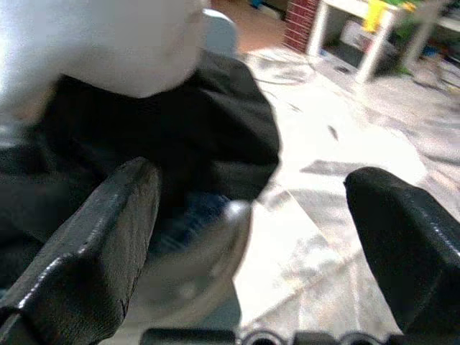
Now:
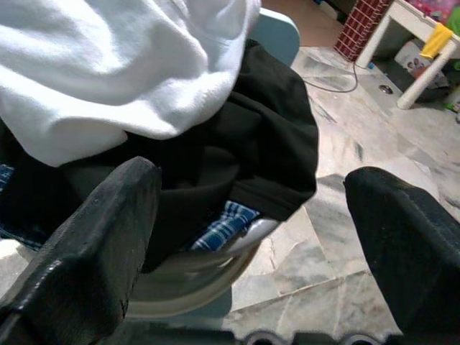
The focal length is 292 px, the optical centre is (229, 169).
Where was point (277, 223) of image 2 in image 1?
[249, 203]
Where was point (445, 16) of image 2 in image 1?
out of view
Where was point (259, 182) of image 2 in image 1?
[222, 166]
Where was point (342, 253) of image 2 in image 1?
[343, 233]
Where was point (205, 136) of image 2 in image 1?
[152, 132]
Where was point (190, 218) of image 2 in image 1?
hidden
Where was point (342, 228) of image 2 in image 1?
[337, 210]
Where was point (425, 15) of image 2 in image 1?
out of view
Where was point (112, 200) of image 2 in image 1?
on the gripper
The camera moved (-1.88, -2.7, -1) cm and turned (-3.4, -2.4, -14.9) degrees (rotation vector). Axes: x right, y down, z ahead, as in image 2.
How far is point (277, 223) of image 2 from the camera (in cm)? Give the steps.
Same point in image 1: (249, 203)
Lens distortion: small
Corrected for the turn = (249, 203) rotated by (3.4, 2.4, 14.9) degrees = (254, 191)
Shift in y = 191 − 223 = -32 px
Pixels from centre = 191 − 169 = 22 px
Depth = (focal length × move down − pixels from centre × move ahead) ÷ shift = (292 × (-2.7) − 22 × (-1)) ÷ (-32) = (-788.4 − (-22)) ÷ (-32) = -766.4 ÷ (-32) = 23.9 cm
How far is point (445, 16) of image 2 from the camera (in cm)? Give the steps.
Same point in image 1: out of view, so can't triangulate
Depth ≈ 130.7 cm
